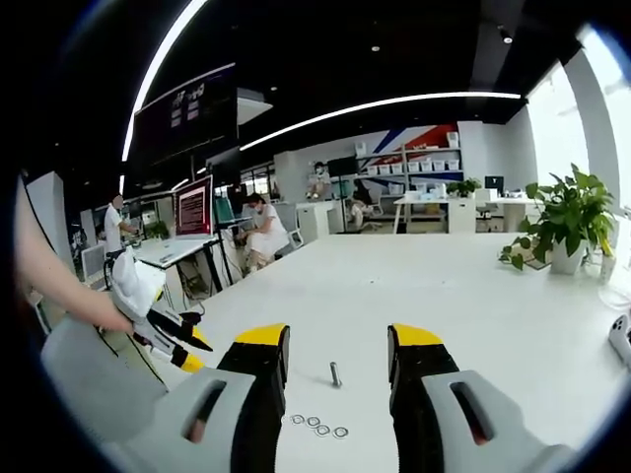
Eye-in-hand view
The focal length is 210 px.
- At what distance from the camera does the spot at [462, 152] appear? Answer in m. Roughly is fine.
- 4.35 m
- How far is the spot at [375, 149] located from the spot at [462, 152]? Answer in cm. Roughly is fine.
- 254 cm
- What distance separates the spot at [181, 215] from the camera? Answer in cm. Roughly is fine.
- 82 cm
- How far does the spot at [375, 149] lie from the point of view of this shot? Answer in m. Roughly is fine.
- 5.66 m
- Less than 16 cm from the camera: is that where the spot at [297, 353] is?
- No
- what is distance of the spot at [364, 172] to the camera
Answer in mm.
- 5930 mm
